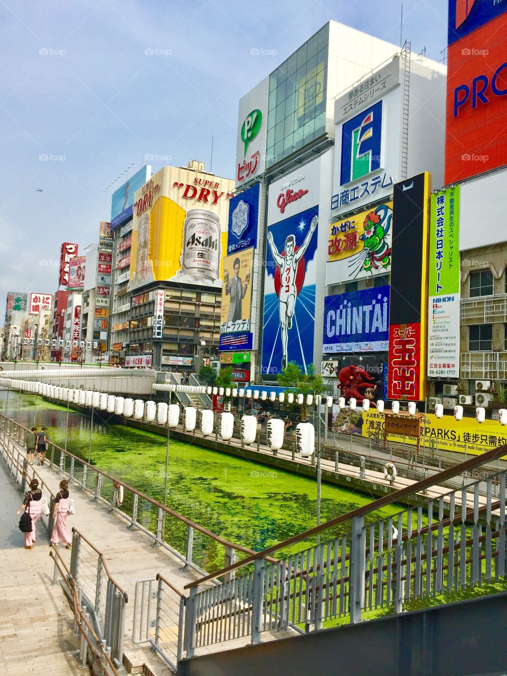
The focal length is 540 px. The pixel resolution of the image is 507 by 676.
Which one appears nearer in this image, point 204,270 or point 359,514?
point 359,514

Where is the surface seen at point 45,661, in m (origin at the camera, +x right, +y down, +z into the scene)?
(-2.45, 3.80, 6.31)

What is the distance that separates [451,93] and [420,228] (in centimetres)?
825

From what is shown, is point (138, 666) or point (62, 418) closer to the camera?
point (138, 666)

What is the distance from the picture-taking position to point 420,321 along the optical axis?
31.1 m

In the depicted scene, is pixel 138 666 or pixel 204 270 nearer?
pixel 138 666

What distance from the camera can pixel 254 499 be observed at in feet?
65.4

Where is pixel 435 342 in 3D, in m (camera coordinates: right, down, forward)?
(10.13, 0.25, 29.89)

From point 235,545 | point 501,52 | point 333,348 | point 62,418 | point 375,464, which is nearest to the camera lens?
point 235,545

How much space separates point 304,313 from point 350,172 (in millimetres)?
11628

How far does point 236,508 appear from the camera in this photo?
1866cm

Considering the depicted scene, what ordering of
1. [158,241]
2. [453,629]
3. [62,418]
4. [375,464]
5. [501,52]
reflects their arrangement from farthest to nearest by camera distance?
[158,241] > [62,418] > [501,52] > [375,464] > [453,629]

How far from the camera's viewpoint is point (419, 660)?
11.0 ft

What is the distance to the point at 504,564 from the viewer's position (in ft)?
9.75

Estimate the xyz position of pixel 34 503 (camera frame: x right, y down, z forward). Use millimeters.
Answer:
(-4200, 3166, 10297)

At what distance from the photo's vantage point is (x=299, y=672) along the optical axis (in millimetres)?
4363

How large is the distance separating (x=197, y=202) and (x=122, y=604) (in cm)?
7526

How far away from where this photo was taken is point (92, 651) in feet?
20.1

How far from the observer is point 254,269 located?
53.2 metres

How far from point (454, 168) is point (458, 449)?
1665 centimetres

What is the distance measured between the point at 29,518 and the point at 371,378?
27.7 meters

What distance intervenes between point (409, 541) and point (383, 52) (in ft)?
185

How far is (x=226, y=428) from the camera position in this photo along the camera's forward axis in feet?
64.7
